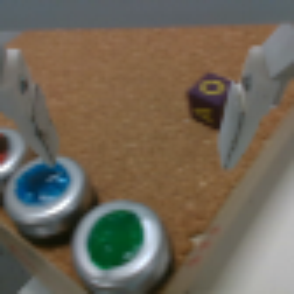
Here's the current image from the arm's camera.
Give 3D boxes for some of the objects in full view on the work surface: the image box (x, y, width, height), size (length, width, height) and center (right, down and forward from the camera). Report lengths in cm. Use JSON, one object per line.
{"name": "purple letter cube", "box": [189, 74, 42, 56], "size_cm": [3.5, 3.5, 3.6], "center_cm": [6.6, -4.1, 35.4]}

